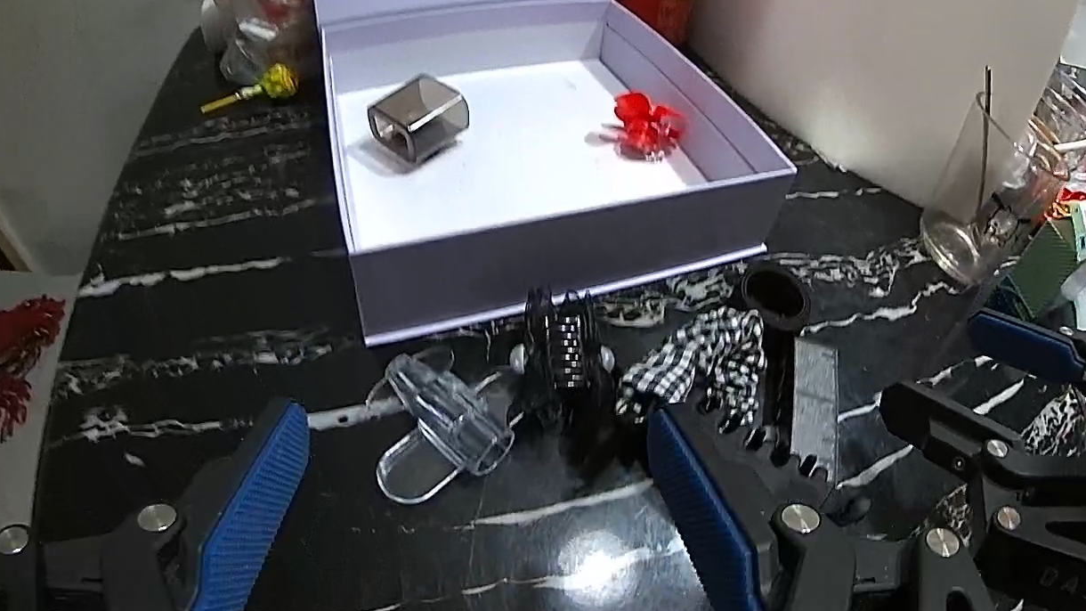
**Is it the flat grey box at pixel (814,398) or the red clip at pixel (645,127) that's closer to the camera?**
the flat grey box

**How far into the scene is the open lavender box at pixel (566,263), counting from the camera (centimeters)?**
24.4 centimeters from the camera.

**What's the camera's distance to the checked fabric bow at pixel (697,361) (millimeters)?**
Approximately 190 millimeters.

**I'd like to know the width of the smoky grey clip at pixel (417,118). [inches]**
Maybe 2.2 inches.

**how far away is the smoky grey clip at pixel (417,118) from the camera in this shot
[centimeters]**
30.4 centimeters or so.

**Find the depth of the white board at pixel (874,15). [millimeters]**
That's 266 millimeters.

